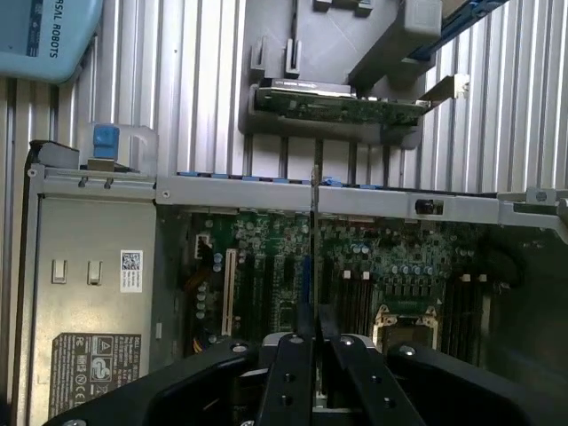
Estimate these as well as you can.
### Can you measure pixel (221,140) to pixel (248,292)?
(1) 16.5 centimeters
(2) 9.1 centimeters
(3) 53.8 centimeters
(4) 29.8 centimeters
1

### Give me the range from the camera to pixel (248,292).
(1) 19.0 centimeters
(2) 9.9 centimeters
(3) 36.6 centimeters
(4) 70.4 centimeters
3

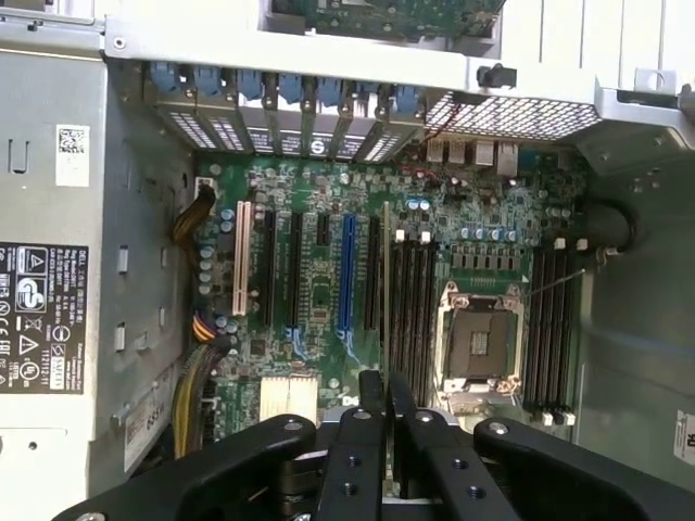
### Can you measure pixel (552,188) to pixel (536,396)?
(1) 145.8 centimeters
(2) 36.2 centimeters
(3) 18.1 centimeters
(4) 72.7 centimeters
3

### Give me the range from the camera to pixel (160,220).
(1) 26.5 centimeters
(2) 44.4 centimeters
1

